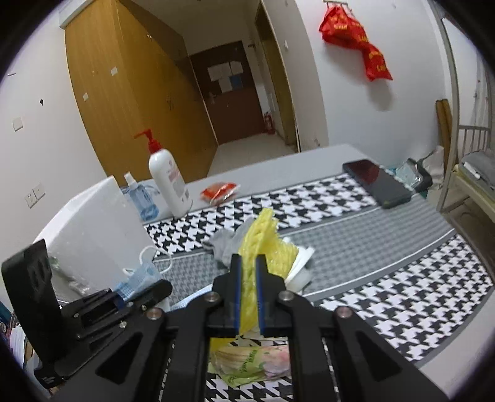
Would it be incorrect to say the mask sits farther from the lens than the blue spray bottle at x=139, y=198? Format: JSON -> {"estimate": "yes"}
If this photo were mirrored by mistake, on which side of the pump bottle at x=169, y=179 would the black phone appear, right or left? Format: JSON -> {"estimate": "left"}
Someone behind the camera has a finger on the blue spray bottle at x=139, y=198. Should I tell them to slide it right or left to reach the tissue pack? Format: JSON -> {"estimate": "right"}
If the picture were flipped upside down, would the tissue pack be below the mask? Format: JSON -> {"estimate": "no"}
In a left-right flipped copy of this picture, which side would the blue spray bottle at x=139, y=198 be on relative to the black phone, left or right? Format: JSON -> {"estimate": "right"}
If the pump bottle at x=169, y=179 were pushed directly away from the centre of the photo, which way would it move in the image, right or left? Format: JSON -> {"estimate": "left"}
